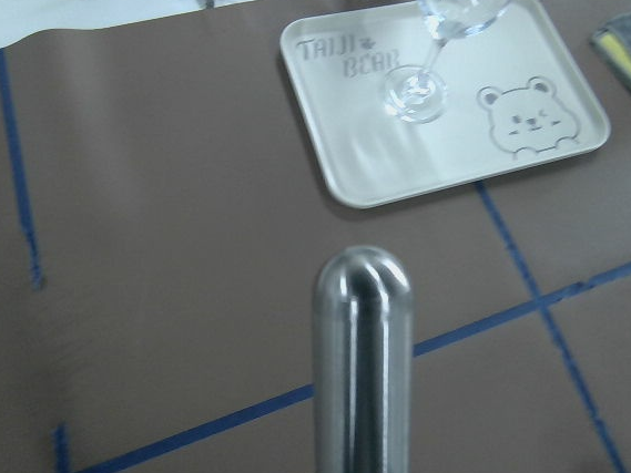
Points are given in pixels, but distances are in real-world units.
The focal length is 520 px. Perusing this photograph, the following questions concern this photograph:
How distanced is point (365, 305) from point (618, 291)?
465 mm

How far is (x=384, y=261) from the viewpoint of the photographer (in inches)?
4.21

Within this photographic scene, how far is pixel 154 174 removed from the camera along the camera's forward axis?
1.532 feet

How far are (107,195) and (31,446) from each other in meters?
0.20

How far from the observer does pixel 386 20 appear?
570mm

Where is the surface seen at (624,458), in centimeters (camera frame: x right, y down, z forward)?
(25.4, 18.2, 41.7)

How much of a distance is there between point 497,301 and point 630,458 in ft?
0.53

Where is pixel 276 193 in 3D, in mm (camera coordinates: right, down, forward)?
(-36, -40, 474)

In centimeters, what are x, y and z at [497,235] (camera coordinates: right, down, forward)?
(17.1, -0.1, 48.4)

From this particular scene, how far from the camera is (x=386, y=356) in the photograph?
3.99 inches

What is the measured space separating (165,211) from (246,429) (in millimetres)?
196

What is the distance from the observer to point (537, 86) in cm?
56.0

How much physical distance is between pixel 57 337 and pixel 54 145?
0.577 ft

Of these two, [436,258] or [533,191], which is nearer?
[436,258]

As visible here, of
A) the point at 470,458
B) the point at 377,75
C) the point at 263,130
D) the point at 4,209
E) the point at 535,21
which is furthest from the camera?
the point at 535,21

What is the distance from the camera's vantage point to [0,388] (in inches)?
15.13

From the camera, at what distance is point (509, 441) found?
41.2 centimetres

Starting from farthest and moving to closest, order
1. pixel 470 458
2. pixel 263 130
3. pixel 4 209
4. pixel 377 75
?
pixel 377 75 → pixel 263 130 → pixel 4 209 → pixel 470 458

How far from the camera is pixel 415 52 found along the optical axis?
55.8 cm

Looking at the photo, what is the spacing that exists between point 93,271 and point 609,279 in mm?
461

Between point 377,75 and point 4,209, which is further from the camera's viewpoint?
point 377,75

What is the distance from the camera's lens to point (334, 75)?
0.53m
